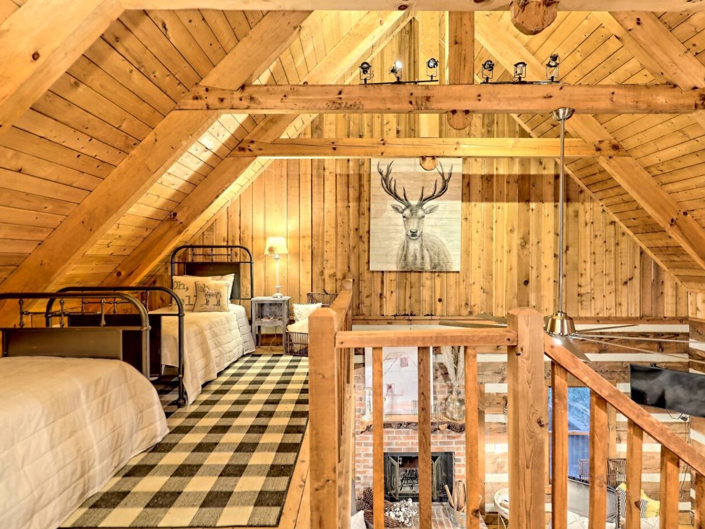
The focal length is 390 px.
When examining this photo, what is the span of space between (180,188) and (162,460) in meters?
2.31

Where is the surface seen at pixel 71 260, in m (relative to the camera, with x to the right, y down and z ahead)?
(-1.96, -0.03, 2.78)

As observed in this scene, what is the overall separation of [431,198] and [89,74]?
3.72 metres

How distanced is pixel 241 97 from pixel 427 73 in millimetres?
2649

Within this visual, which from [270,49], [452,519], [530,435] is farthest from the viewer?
[452,519]

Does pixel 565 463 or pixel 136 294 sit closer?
pixel 565 463

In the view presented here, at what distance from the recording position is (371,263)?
493 cm

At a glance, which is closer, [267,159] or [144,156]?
[144,156]

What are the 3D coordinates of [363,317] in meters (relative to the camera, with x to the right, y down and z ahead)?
(0.14, 0.67, 4.95)

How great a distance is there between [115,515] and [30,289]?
1925 mm

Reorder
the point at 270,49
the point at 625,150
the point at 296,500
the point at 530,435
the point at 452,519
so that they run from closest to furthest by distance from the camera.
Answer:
the point at 530,435, the point at 296,500, the point at 270,49, the point at 625,150, the point at 452,519

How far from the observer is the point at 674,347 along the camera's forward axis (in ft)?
16.0

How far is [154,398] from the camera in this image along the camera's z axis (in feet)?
7.62

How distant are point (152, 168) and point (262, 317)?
2.40 meters

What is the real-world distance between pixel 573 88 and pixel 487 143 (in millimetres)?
1216

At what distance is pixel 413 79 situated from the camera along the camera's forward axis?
4.98 meters

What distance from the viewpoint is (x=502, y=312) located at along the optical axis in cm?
495

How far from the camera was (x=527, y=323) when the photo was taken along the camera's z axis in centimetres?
128

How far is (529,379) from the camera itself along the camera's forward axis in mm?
1288

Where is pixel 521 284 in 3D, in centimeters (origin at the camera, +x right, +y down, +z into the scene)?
(215, 26, 491)

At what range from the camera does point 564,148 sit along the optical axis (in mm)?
3401

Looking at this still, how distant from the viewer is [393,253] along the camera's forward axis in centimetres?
493

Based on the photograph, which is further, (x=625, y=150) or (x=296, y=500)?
(x=625, y=150)
